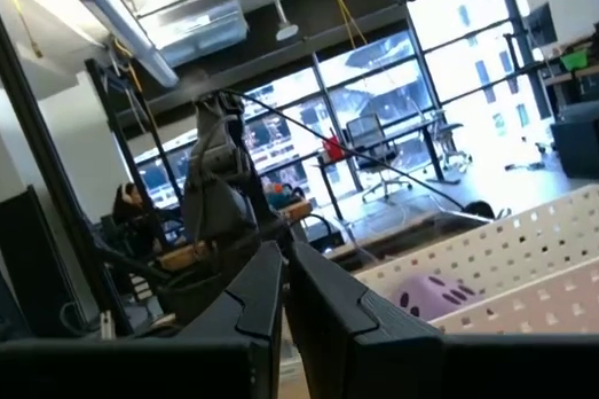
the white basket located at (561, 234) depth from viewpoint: 407 millimeters.
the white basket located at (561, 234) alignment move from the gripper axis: Right: 324 millimeters, down: 122 millimeters.
